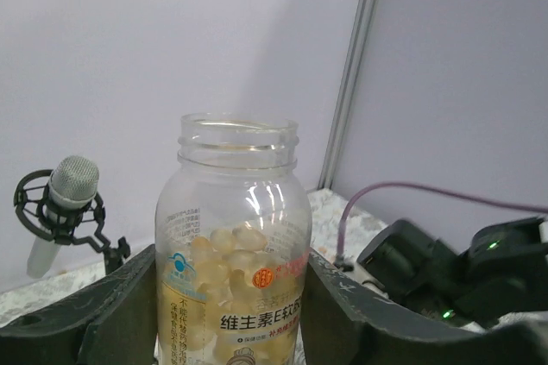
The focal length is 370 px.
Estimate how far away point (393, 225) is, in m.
0.39
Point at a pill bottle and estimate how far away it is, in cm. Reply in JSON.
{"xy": [234, 211], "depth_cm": 9.7}
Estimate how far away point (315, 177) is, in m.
1.03
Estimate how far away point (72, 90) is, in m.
0.55
